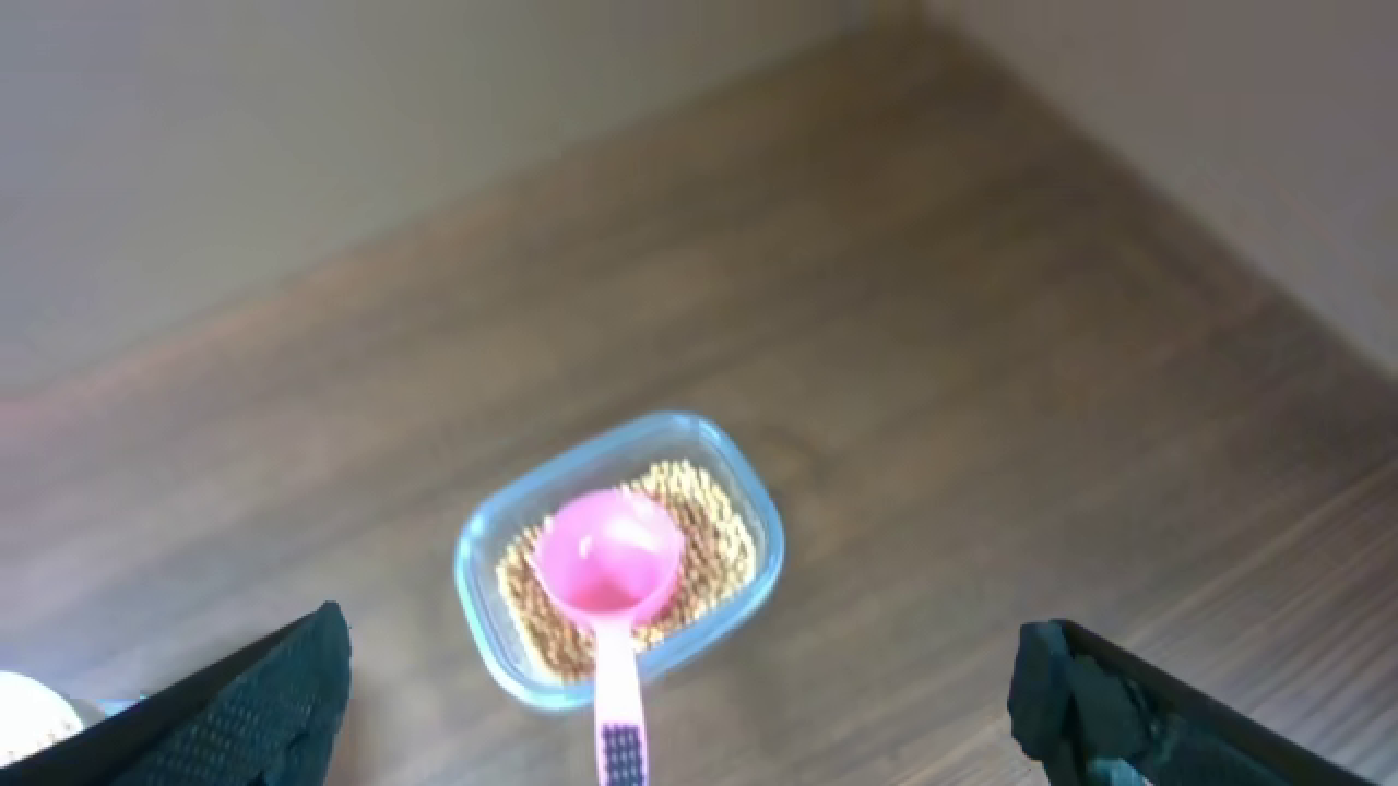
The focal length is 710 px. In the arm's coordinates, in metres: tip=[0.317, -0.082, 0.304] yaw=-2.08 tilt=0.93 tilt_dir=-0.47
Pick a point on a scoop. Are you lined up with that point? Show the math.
Scoop: pixel (608, 553)
Spot straight below the gripper: (726, 746)
Offset right in the picture ≈ -0.062 m
Offset up in the picture ≈ 0.093 m
Picture right, in the arm's axes = (cos(yaw), sin(yaw)) = (cos(-2.08), sin(-2.08)) = (-0.487, -0.873)
Picture up, in the arm's axes = (-sin(yaw), cos(yaw)) = (0.873, -0.487)
Move = offset right · picture right + offset up · picture up = -0.062 · (-0.487, -0.873) + 0.093 · (0.873, -0.487) = (0.111, 0.009) m
New position = tip + move = (0.317, -0.082) + (0.111, 0.009) = (0.428, -0.073) m
Length of the move = √(0.111² + 0.009²) = 0.111 m
Lined up (within 0.02 m)? 0.111 ≥ 0.02, so no
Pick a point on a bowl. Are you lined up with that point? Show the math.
Bowl: pixel (667, 435)
Spot straight below the gripper: (726, 746)
Offset right in the picture ≈ -0.029 m
Offset up in the picture ≈ 0.153 m
Picture right, in the arm's axes = (cos(yaw), sin(yaw)) = (cos(-2.08), sin(-2.08)) = (-0.487, -0.873)
Picture up, in the arm's axes = (-sin(yaw), cos(yaw)) = (0.873, -0.487)
Move = offset right · picture right + offset up · picture up = -0.029 · (-0.487, -0.873) + 0.153 · (0.873, -0.487) = (0.148, -0.049) m
New position = tip + move = (0.317, -0.082) + (0.148, -0.049) = (0.465, -0.131) m
Length of the move = √(0.148² + (-0.049)²) = 0.156 m
Lined up (within 0.02 m)? 0.156 ≥ 0.02, so no
